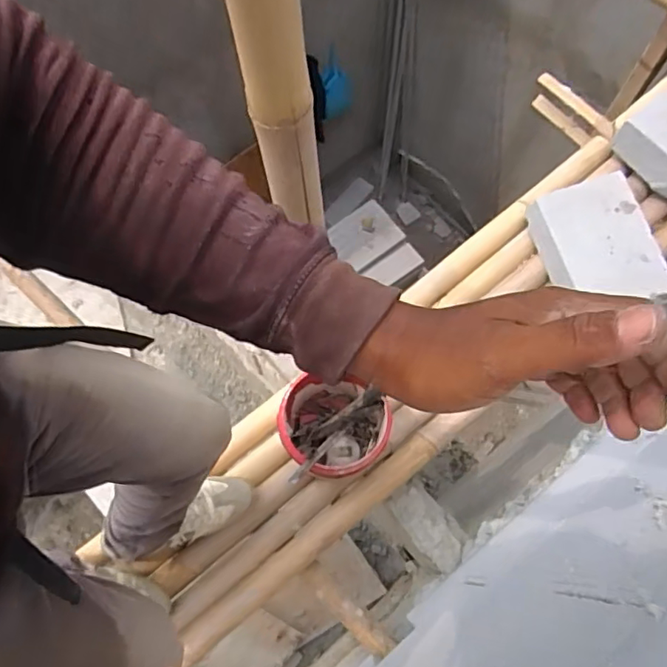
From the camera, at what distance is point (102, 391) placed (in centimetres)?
57.5

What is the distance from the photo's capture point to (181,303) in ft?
1.06

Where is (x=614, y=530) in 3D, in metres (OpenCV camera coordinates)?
(0.281, 0.201, 0.537)

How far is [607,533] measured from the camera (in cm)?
54.7

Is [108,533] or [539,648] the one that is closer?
[539,648]

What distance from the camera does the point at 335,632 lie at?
148.5cm

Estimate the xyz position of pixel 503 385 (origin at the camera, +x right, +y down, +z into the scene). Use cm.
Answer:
(7.5, 2.5, 24.8)

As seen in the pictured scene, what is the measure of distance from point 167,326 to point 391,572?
1.07 meters

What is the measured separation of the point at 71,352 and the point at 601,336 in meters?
0.51

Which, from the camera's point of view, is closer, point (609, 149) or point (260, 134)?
point (260, 134)

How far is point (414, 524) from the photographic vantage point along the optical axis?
112.4 cm

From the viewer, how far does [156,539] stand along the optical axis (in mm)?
892

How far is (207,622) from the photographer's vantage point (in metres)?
0.96

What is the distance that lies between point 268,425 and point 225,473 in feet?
0.42

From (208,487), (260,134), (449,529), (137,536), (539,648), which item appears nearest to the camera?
(539,648)

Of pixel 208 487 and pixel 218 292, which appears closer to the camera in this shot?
pixel 218 292

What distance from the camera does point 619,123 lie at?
1.31 meters

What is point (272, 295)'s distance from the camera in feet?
0.96

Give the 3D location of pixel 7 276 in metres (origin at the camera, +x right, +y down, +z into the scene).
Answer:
(-0.777, -0.120, 1.362)

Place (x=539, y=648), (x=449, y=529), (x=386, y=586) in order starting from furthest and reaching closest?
(x=386, y=586) > (x=449, y=529) > (x=539, y=648)

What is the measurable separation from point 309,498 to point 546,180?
3.005 ft

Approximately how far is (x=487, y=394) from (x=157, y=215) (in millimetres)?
186
